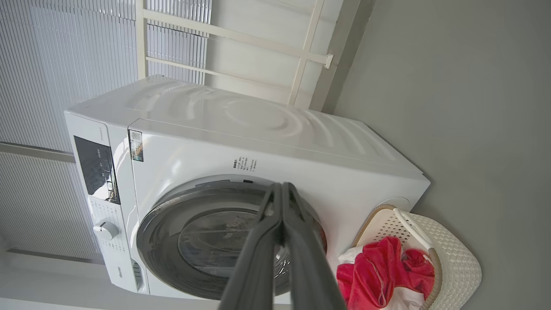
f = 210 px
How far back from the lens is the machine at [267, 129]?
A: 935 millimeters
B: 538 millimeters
B
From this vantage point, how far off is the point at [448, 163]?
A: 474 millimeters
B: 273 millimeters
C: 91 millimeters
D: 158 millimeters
A
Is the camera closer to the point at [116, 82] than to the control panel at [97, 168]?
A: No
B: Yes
A
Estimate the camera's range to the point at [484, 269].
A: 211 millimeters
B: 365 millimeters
B
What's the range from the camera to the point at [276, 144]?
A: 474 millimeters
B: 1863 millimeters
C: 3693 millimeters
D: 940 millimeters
A
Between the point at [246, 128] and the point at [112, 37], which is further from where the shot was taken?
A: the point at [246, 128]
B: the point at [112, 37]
B
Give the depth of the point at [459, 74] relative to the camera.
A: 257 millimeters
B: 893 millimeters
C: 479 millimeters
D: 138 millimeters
C
